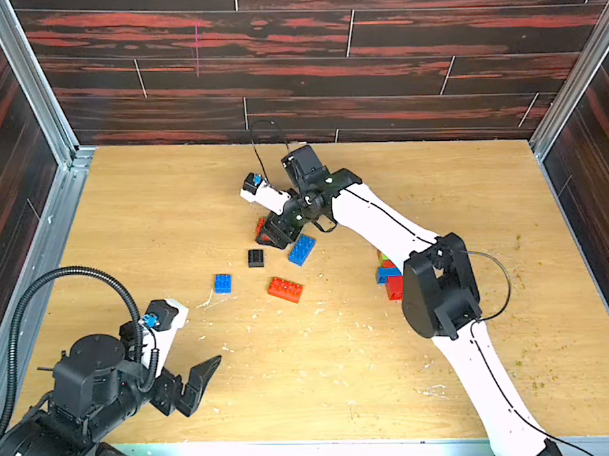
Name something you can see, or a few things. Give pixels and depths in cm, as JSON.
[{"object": "red long lego", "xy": [278, 288], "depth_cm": 96.8}, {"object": "blue long lego", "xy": [301, 252], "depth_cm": 102.2}]
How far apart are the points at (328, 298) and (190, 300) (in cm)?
27.5
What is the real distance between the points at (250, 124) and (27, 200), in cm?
53.2
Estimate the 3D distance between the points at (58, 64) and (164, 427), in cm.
76.7
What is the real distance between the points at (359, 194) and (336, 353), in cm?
32.1
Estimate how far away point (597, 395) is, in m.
0.860
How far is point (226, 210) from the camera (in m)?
1.112
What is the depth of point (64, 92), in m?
1.122
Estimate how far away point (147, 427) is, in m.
0.830
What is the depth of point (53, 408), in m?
0.528
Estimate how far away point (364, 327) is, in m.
0.936
